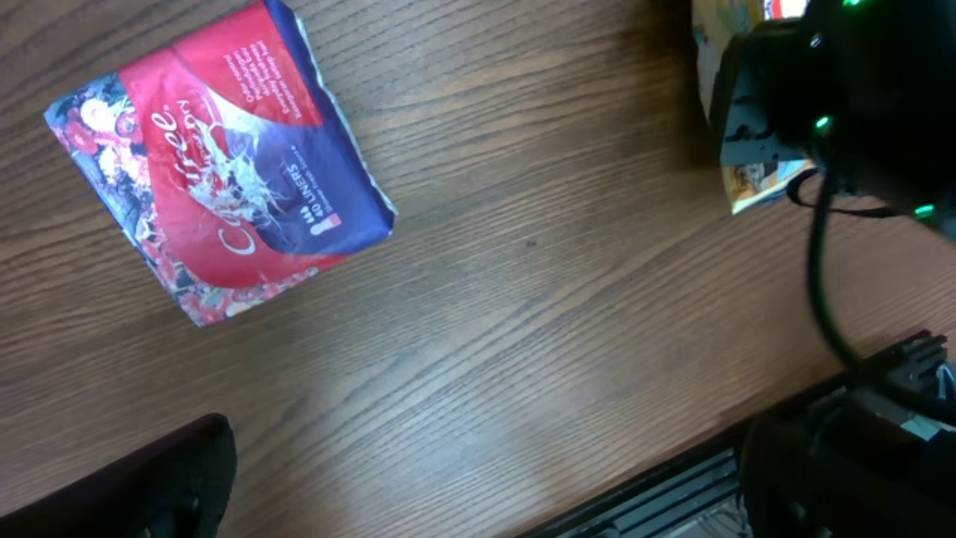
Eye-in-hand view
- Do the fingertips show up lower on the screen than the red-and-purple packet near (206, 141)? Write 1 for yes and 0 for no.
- 1.
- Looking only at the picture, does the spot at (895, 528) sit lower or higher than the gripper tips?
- The spot at (895, 528) is lower in the picture.
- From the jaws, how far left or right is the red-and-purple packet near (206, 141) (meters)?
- Roughly 0.130 m to the left.
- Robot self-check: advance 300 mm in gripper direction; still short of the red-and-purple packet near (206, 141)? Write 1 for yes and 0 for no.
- 0
